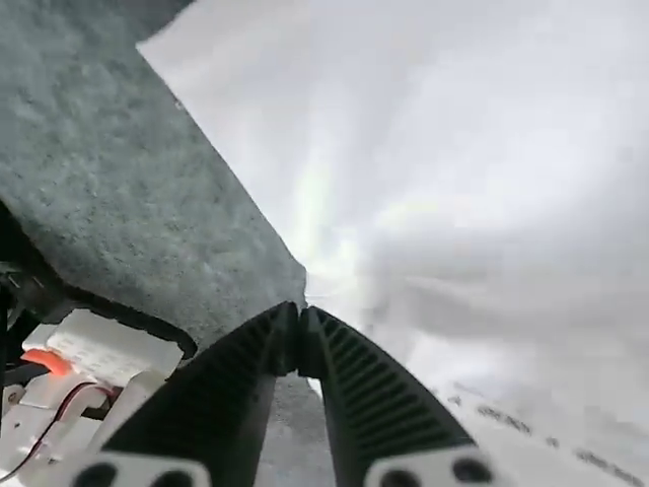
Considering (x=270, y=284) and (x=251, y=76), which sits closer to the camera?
(x=251, y=76)

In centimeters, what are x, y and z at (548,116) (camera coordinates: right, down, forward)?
(5.2, -3.1, 11.1)

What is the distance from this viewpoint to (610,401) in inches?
7.03

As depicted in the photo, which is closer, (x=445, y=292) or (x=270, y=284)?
(x=445, y=292)

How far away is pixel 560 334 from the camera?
0.161 meters

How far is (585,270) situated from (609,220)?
2.0 centimetres

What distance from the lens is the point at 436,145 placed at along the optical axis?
0.123 metres

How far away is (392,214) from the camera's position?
143mm

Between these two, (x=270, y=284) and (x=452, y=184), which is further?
(x=270, y=284)

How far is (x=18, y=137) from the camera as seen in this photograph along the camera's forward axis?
6.30 inches

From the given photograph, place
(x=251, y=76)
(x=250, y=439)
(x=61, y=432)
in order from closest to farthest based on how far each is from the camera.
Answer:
(x=250, y=439)
(x=251, y=76)
(x=61, y=432)

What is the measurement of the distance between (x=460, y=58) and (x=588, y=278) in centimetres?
8.1

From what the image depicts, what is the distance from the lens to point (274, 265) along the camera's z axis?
6.78 inches

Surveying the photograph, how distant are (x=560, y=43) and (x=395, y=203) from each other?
59 mm

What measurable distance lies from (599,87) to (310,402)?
0.190 metres

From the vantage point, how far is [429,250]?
149 mm

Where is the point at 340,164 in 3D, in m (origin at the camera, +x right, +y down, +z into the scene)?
(0.002, -0.023, 0.135)

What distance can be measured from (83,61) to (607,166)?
146mm

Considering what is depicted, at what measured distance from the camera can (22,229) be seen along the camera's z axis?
19.8cm

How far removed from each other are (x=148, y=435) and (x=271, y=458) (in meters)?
0.240

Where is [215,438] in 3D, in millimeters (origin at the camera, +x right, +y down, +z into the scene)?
(-22, 36, 84)

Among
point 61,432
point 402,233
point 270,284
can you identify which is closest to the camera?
point 402,233

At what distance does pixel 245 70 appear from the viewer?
4.79 inches
